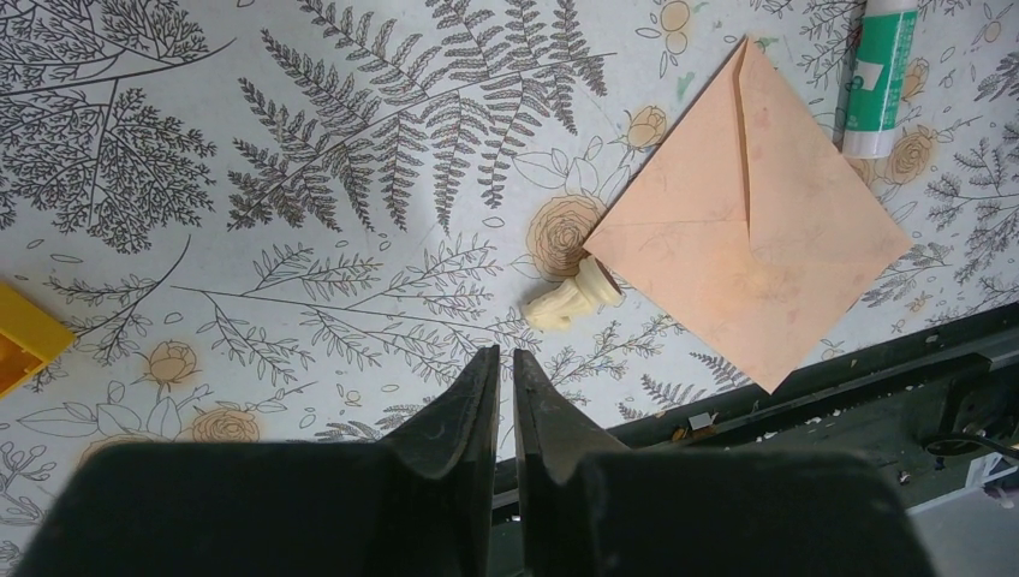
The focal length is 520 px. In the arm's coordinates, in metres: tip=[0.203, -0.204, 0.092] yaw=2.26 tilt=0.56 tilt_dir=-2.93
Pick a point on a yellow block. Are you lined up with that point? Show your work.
Yellow block: at (36, 337)
Where the gripper would land: (453, 267)
Error right in the picture ≈ -0.148 m
Error up in the picture ≈ -0.006 m
Picture right, in the arm's axes = (cos(yaw), sin(yaw)) = (cos(2.26), sin(2.26)) = (-0.636, 0.772)
Picture up, in the arm's axes = (-sin(yaw), cos(yaw)) = (-0.772, -0.636)
Move = error right × picture right + error up × picture up = -0.148 × (-0.636, 0.772) + (-0.006) × (-0.772, -0.636) = (0.099, -0.110) m
New position = tip + move = (0.203, -0.204) + (0.099, -0.110) = (0.302, -0.314) m
Distance to move = √(0.099² + (-0.110)²) = 0.148 m
Lined up (within 0.02 m)? 0.148 ≥ 0.02, so no
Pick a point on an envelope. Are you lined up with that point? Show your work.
Envelope: at (748, 233)
Where the gripper would land: (453, 267)
Error right in the picture ≈ 0.144 m
Error up in the picture ≈ 0.007 m
Picture right, in the arm's axes = (cos(yaw), sin(yaw)) = (cos(2.26), sin(2.26)) = (-0.636, 0.772)
Picture up, in the arm's axes = (-sin(yaw), cos(yaw)) = (-0.772, -0.636)
Move = error right × picture right + error up × picture up = 0.144 × (-0.636, 0.772) + 0.007 × (-0.772, -0.636) = (-0.097, 0.107) m
New position = tip + move = (0.203, -0.204) + (-0.097, 0.107) = (0.106, -0.097) m
Distance to move = √((-0.097)² + 0.107²) = 0.144 m
Lined up (within 0.02 m)? 0.144 ≥ 0.02, so no
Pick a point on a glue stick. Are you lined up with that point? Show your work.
Glue stick: at (889, 30)
Where the gripper would land: (453, 267)
Error right in the picture ≈ 0.185 m
Error up in the picture ≈ 0.097 m
Picture right, in the arm's axes = (cos(yaw), sin(yaw)) = (cos(2.26), sin(2.26)) = (-0.636, 0.772)
Picture up, in the arm's axes = (-sin(yaw), cos(yaw)) = (-0.772, -0.636)
Move = error right × picture right + error up × picture up = 0.185 × (-0.636, 0.772) + 0.097 × (-0.772, -0.636) = (-0.193, 0.081) m
New position = tip + move = (0.203, -0.204) + (-0.193, 0.081) = (0.010, -0.123) m
Distance to move = √((-0.193)² + 0.081²) = 0.209 m
Lined up (within 0.02 m)? 0.209 ≥ 0.02, so no
